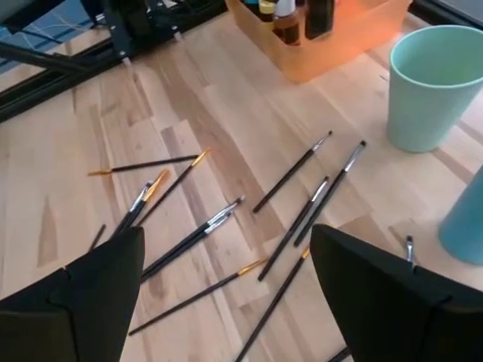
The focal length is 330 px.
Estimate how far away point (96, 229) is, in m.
0.426
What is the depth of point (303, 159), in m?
0.390
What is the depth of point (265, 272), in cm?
33.2
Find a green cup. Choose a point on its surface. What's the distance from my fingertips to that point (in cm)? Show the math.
Where the fingertips would meet: pixel (233, 235), depth ≈ 10.9 cm
Green cup: pixel (448, 55), depth ≈ 31.2 cm
Forward = object depth - fingertip depth = 31.2 - 10.9 = 20.3 cm
Right of the fingertips ≈ 22.7 cm
Down from the fingertips ≈ -13.9 cm
Distance = √(forward² + right² + down²) = √(20.3² + 22.7² + (-13.9)²) = 33.5 cm
